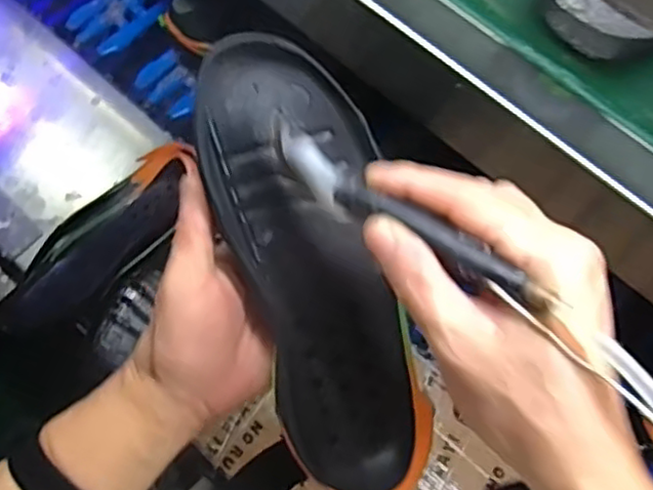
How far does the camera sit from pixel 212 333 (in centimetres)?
36.5

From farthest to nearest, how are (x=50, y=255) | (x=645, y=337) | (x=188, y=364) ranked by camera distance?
1. (x=645, y=337)
2. (x=50, y=255)
3. (x=188, y=364)

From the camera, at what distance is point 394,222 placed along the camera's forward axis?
27.8 centimetres

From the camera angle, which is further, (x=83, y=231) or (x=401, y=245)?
(x=83, y=231)

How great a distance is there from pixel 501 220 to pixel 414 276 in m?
0.040

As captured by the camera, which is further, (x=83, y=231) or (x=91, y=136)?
(x=91, y=136)

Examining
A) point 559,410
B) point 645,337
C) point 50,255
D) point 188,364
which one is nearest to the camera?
point 559,410

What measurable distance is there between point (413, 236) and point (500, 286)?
0.131ft

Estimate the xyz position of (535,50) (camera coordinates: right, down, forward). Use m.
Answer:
(0.137, -0.127, 0.449)

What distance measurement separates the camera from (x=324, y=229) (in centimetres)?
38.1

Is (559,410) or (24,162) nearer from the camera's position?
(559,410)

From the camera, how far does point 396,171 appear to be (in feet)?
0.959

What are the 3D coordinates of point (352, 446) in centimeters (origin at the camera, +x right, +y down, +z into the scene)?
(1.5, 11.6, 39.1)

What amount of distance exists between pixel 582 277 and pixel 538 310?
21 millimetres

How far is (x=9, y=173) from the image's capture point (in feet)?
2.710

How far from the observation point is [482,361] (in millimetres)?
256

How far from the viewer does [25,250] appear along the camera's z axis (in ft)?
2.570

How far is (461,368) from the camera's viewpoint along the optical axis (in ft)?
0.855

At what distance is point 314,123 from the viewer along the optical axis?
1.226 feet

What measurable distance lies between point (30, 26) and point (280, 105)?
695mm

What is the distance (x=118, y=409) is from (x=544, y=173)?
0.682m

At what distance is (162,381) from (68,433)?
62 mm

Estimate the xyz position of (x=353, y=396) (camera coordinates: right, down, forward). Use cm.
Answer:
(1.5, 8.7, 39.1)
